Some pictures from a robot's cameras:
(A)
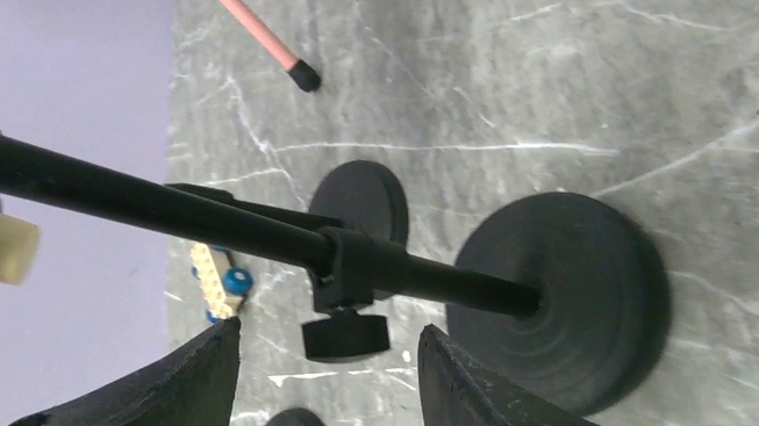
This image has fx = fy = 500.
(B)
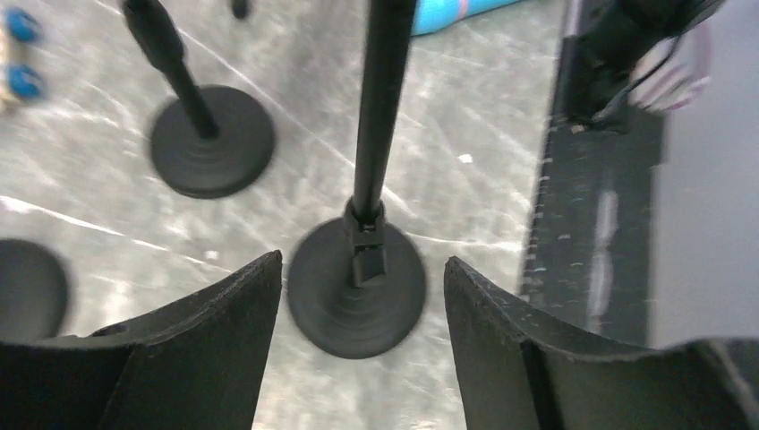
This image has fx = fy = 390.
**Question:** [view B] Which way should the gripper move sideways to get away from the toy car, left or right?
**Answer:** Right.

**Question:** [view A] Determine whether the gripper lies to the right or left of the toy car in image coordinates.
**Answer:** Right.

